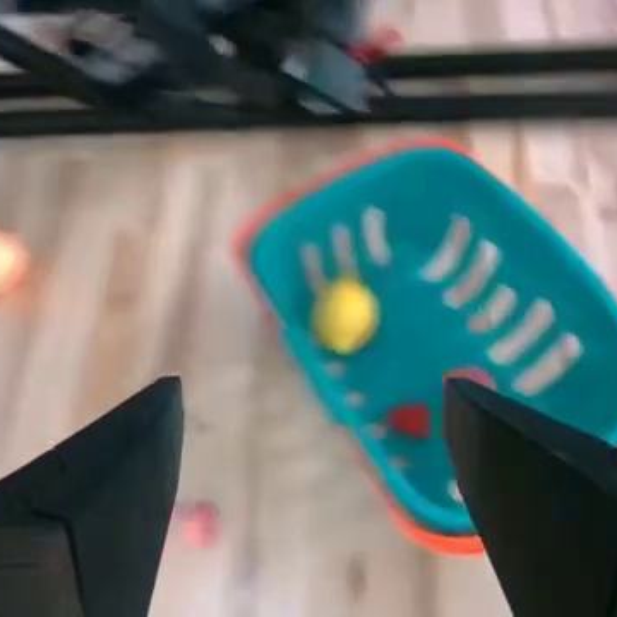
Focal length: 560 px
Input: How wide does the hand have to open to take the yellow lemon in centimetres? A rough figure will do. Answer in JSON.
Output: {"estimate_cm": 4}
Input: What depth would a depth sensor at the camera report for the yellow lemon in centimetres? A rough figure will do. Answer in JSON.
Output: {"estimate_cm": 37}
